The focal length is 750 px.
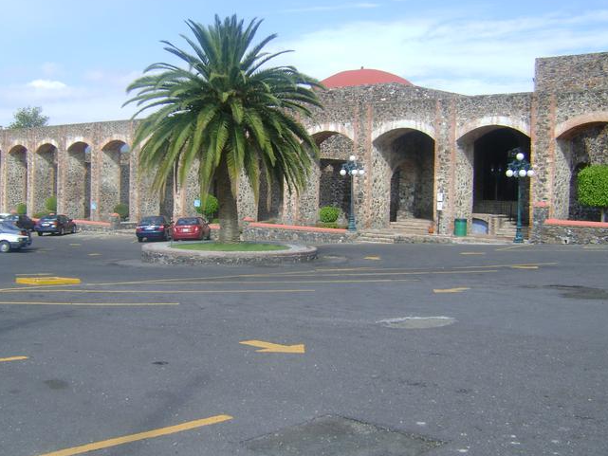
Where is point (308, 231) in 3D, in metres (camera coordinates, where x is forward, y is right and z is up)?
(37.25, 0.23, -0.19)

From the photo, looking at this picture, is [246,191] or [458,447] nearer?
[458,447]

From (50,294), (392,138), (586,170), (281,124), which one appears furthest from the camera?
(392,138)

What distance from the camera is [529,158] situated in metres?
39.9

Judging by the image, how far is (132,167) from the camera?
49.2 metres

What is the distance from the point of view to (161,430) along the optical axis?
619cm

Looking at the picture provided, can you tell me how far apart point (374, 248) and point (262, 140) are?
8.57 metres

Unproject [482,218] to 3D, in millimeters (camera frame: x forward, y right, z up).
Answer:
(37935, 8988, 485)

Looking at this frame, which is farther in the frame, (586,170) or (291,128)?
(586,170)

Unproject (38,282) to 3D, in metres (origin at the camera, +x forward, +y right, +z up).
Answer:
(17.61, -6.30, -1.28)

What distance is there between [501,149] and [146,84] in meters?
26.6

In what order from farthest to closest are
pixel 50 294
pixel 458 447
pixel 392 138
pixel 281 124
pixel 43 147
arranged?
pixel 43 147
pixel 392 138
pixel 281 124
pixel 50 294
pixel 458 447

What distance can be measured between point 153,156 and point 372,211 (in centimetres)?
1732

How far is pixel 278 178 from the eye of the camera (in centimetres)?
2617

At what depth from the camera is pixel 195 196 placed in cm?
4858

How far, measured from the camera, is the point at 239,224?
43.8 metres

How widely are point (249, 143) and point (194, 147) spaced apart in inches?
91.7

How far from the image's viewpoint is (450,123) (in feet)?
119

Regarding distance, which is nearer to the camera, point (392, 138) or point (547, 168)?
point (547, 168)

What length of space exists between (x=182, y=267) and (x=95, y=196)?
32.6 metres

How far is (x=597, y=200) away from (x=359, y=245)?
10.3 meters

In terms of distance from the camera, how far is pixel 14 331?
10.8 m

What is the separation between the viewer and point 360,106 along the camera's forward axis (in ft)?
129
